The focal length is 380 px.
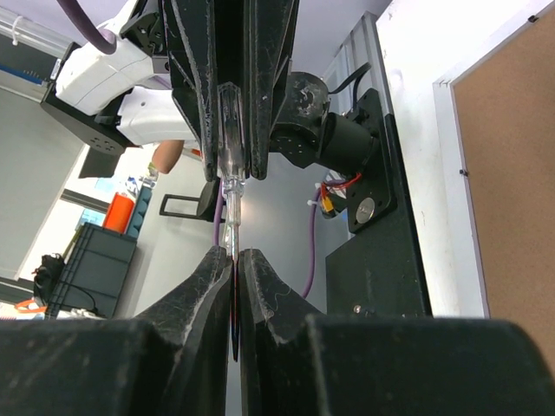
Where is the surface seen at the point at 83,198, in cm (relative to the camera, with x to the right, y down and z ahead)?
(-138.4, -7.1, 256.3)

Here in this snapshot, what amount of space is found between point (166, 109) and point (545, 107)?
0.370 m

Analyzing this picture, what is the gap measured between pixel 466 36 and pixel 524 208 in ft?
0.719

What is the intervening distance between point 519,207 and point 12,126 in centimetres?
316.9

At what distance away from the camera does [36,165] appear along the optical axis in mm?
2515

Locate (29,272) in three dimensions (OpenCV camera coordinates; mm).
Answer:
(-1551, 405, 2201)

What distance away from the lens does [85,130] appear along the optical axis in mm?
458

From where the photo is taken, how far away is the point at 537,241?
0.234 metres

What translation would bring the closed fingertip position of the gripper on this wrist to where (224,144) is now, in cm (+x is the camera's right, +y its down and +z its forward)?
(-0.5, -4.5, 0.8)

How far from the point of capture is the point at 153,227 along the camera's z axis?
2.520 meters

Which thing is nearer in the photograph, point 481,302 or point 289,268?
point 481,302

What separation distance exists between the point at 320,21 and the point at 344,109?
0.603 ft

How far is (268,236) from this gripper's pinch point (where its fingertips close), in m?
0.531

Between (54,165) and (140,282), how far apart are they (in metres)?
1.109

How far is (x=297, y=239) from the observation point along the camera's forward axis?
0.565m

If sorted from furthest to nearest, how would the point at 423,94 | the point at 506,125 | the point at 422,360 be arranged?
the point at 423,94 → the point at 506,125 → the point at 422,360

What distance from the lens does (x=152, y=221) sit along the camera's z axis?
2535 mm

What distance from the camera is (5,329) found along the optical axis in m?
0.030

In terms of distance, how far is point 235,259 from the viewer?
128mm

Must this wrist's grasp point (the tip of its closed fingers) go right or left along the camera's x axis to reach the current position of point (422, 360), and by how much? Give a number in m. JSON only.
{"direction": "right", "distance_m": 0.029}

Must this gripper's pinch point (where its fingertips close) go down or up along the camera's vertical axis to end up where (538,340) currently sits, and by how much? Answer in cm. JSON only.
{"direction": "down", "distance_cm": 5.3}

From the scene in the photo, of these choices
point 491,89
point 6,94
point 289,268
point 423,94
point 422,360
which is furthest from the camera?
point 6,94

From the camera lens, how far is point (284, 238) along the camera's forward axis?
23.99 inches

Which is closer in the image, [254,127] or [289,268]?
[254,127]

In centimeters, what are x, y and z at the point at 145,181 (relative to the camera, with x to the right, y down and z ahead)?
(-96.9, -19.3, 267.5)

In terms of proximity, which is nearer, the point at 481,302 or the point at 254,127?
the point at 254,127

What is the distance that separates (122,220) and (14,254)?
69.1 centimetres
